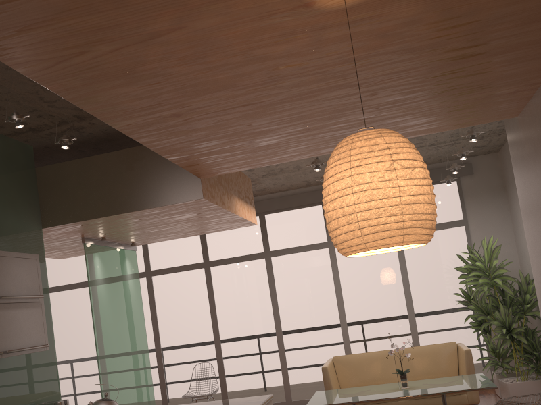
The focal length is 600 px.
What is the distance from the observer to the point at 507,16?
289cm

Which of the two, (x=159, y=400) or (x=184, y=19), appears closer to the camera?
(x=184, y=19)

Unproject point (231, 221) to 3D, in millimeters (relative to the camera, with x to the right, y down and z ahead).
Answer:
(-436, 218, 6673)

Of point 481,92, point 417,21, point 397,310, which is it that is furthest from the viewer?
point 397,310

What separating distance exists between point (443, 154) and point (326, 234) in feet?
6.86

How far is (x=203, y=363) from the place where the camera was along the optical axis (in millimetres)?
9409

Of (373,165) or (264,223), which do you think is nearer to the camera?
(373,165)

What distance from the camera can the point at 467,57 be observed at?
332 centimetres

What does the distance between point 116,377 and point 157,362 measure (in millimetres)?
3330

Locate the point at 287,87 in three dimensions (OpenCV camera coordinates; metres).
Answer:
(0.09, -0.63, 3.35)

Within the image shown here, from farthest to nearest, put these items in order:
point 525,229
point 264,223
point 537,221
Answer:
1. point 264,223
2. point 525,229
3. point 537,221

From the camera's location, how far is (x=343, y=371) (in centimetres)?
777

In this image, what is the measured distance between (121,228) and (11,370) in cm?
189

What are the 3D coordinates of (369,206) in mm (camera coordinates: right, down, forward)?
(340, 14, 2070)

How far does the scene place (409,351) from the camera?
7665 mm

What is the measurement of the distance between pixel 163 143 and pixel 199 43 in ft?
4.72

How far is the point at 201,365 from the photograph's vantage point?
30.9 feet

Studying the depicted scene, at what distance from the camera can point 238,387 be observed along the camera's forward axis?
9.24 m

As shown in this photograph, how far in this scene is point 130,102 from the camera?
3215 mm

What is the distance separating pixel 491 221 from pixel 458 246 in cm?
61

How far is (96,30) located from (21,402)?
3.41 meters

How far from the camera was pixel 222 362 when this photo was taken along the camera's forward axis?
935cm

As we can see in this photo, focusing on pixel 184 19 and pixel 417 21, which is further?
pixel 417 21
